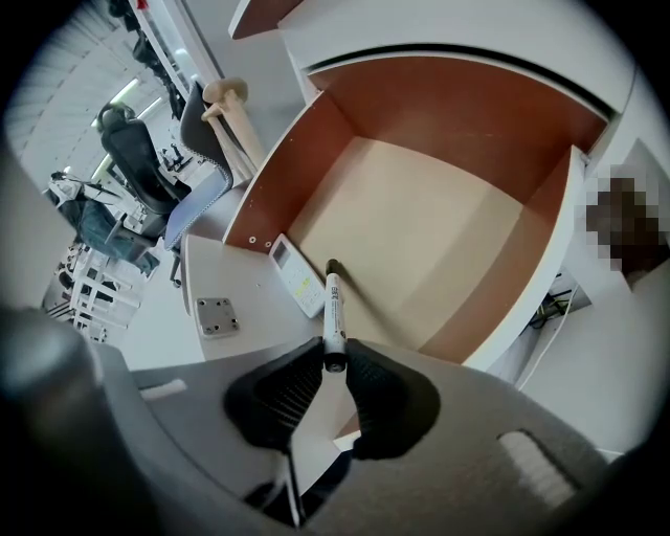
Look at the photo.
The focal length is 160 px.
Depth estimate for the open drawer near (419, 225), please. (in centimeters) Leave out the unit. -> 16.1
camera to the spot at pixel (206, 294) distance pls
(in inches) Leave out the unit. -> 5.0
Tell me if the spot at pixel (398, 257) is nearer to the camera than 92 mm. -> no
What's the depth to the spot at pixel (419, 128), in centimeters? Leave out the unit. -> 13.3
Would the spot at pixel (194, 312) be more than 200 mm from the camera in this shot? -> no
